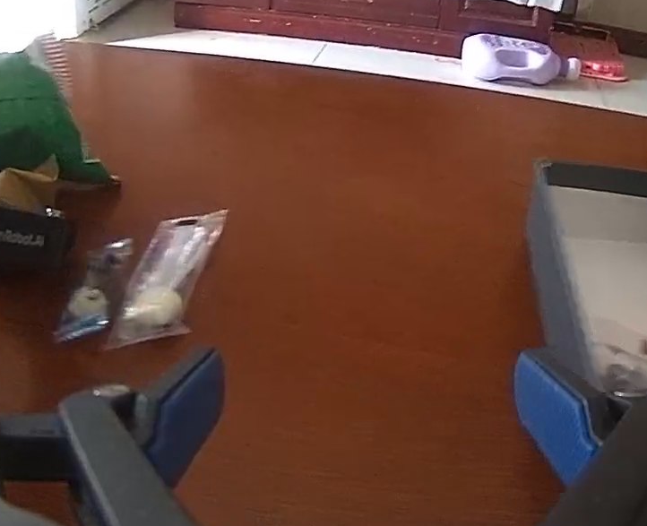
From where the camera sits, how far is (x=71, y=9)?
1.872 meters

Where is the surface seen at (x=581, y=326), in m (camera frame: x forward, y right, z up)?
(0.221, 0.090, -0.023)

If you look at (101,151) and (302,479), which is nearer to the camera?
(302,479)

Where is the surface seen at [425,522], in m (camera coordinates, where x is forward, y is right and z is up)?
(0.206, 0.032, -0.086)

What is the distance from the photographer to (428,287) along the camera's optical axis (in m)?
0.305

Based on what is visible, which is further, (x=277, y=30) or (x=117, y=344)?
(x=277, y=30)

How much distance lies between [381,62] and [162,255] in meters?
1.652

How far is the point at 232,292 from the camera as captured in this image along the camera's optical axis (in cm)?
29.8

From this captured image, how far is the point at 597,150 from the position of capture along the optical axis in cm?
42.7

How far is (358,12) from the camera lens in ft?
6.250

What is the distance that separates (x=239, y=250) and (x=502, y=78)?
1.614 meters

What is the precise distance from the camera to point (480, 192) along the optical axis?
377mm

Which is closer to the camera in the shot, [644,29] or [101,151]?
[101,151]

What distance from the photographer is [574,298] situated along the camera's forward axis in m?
0.236

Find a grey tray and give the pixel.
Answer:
(575, 221)

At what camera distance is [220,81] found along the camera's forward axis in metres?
0.495

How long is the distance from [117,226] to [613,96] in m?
1.741

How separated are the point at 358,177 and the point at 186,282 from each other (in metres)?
0.133
